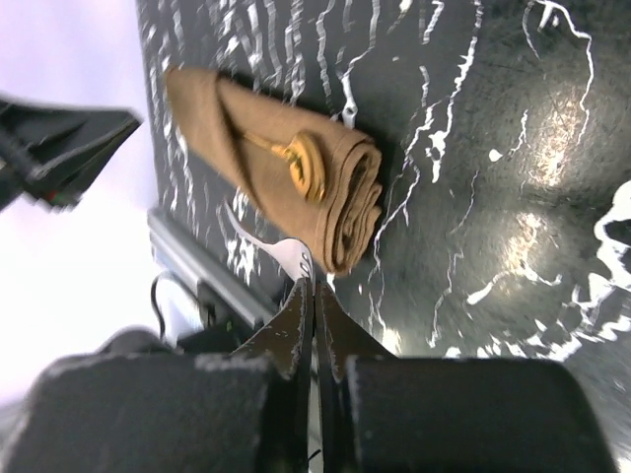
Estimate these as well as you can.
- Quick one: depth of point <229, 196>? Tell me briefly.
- Maybe 39.7 cm.
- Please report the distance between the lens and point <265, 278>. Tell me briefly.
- Point <265, 278> sits about 38.0 cm away.
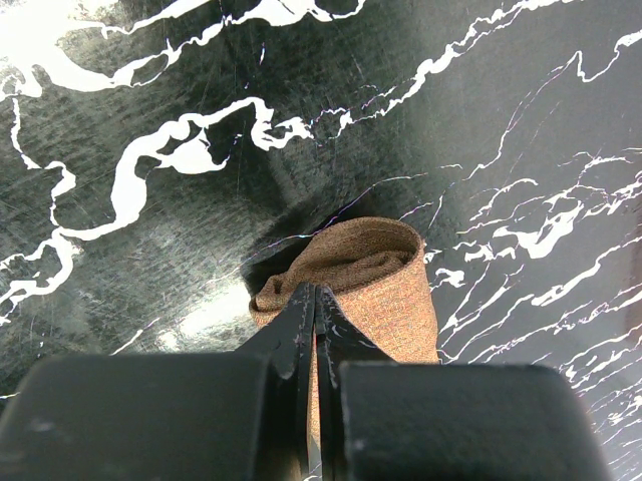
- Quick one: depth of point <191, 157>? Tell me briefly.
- Maybe 14.3 cm.
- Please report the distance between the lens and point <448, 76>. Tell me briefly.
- Point <448, 76> sits about 15.8 cm away.
